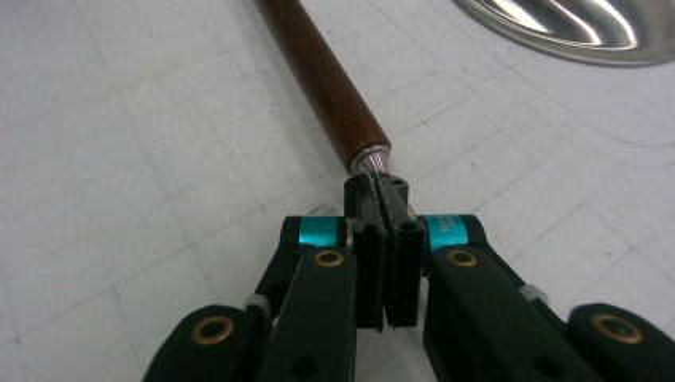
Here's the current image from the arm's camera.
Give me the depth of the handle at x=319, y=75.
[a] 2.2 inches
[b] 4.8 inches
b
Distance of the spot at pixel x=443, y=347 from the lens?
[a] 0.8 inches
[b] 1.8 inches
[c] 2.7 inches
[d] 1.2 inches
c
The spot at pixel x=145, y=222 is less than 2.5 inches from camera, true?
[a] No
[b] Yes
a
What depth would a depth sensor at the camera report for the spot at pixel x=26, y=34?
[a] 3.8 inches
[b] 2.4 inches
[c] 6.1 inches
c
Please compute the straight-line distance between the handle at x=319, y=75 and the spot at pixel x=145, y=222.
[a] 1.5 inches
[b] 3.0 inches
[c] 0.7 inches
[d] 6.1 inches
b
